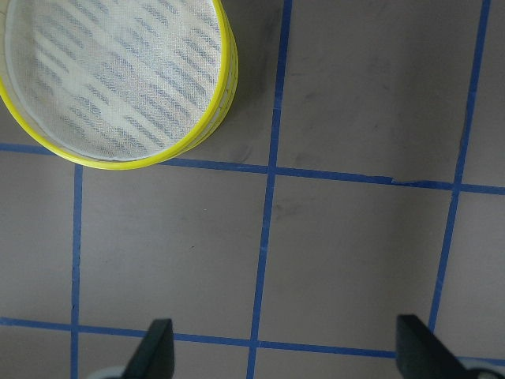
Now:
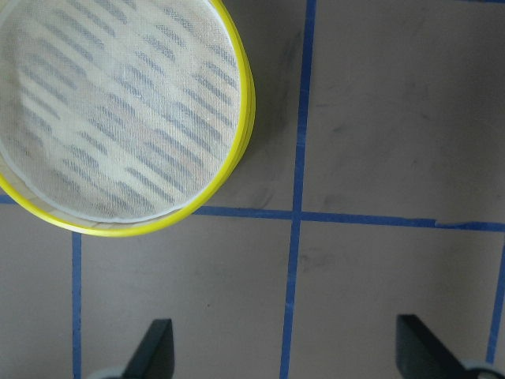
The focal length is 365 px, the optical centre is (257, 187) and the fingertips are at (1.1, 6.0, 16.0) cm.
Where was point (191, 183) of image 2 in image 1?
[179, 131]
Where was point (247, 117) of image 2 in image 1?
[226, 75]
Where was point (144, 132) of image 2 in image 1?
[140, 85]
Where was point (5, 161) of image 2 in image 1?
[22, 105]
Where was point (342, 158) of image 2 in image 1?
[312, 121]
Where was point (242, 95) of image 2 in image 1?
[223, 55]
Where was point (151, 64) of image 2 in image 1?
[147, 28]
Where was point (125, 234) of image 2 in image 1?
[121, 168]
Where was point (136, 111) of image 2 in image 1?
[134, 68]
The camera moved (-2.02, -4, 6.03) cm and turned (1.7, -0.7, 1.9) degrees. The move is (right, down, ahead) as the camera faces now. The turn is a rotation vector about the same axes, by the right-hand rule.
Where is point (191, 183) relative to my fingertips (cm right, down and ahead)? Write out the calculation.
Match in image 1: (179, 131)
Lens distortion: small
Corrected for the turn = (179, 131) rotated by (-1.7, 0.7, -1.9) degrees = (182, 145)
Parallax in y = 145 - 183 = -38 px
Pixels from centre = 145 - 187 = -42 px
Depth = (focal length * move down - pixels from centre * move ahead) / parallax = (365 * (-4) - (-42) * 6.03) / (-38) = (-1460 - (-253.26)) / (-38) = -1206.74 / (-38) = 31.8 cm
Right of the camera = (x - centre x) * depth / focal length = (191 - 257) * 31.8 / 365 = -5.8 cm
Down from the camera = (y - centre y) * depth / focal length = (183 - 187) * 31.8 / 365 = -0.3 cm
Offset = (right, down, depth) - fingertips = (-5.8, -0.3, 31.8) - (1.1, 6.0, 16.0) = (-6.9, -6.3, 15.8) cm
If I closed now, would that point be between the fingertips? no
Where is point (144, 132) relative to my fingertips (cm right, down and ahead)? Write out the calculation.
Match in image 1: (140, 85)
Lens distortion: small
Corrected for the turn = (140, 85) rotated by (-1.7, 0.7, -1.9) degrees = (143, 101)
Parallax in y = 101 - 132 = -31 px
Pixels from centre = 101 - 187 = -86 px
Depth = (focal length * move down - pixels from centre * move ahead) / parallax = (365 * (-4) - (-86) * 6.03) / (-31) = (-1460 - (-518.58)) / (-31) = -941.42 / (-31) = 30.4 cm
Right of the camera = (x - centre x) * depth / focal length = (144 - 257) * 30.4 / 365 = -9.4 cm
Down from the camera = (y - centre y) * depth / focal length = (132 - 187) * 30.4 / 365 = -4.6 cm
Offset = (right, down, depth) - fingertips = (-9.4, -4.6, 30.4) - (1.1, 6.0, 16.0) = (-10.5, -10.6, 14.4) cm
If I closed now, would that point be between the fingertips? no
